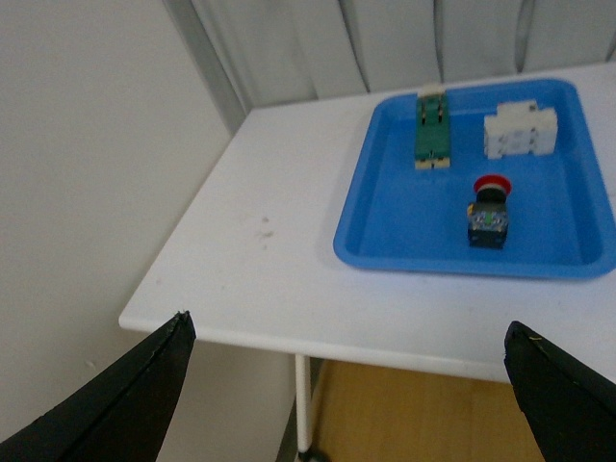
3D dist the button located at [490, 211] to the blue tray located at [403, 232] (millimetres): 96
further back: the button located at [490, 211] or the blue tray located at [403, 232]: blue tray
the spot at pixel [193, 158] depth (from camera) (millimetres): 630
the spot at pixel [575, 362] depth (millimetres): 82
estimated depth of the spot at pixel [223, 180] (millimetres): 634
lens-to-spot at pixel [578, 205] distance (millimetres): 386
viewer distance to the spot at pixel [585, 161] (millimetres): 401
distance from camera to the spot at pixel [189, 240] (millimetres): 556
